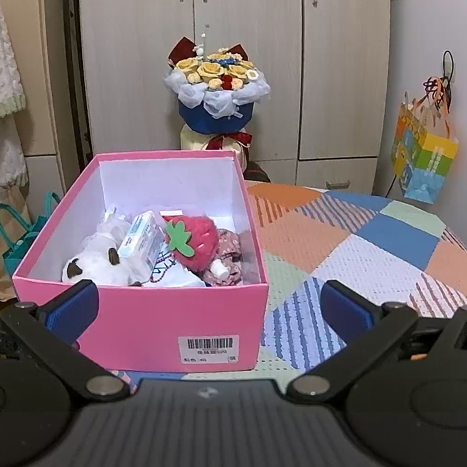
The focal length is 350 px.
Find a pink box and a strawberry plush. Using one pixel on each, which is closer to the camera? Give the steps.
Pink box: at (140, 330), depth: about 27.0 cm
Strawberry plush: at (192, 236), depth: about 37.9 cm
Comparison: 27.0 < 37.9
Closer: pink box
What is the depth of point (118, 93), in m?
1.067
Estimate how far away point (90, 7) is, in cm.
93.3
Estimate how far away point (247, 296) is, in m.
0.254
